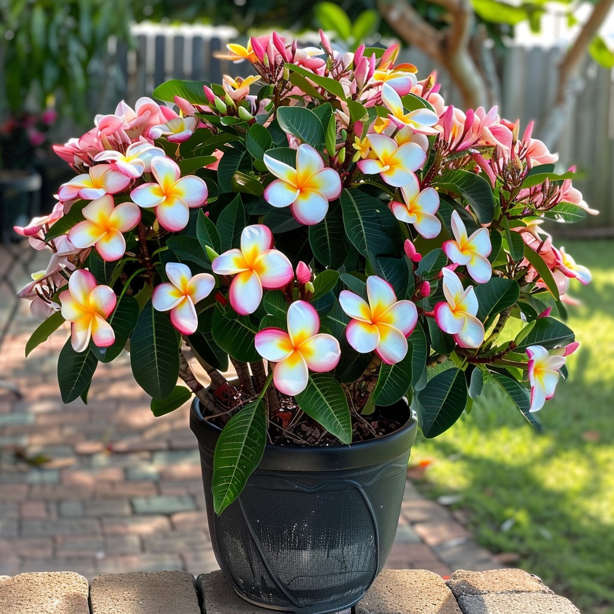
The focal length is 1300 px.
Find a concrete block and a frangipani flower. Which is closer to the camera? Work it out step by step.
Concrete block: at (494, 583), depth: about 157.0 cm
Frangipani flower: at (298, 349), depth: about 122.0 cm
Depths: 122.0 < 157.0
Closer: frangipani flower
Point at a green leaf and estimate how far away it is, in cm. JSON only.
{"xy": [238, 453], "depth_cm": 128.3}
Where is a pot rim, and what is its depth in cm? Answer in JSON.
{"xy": [318, 453], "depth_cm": 135.2}
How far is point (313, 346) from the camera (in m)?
1.216
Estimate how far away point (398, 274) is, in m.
1.302
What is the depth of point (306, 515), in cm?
137.8
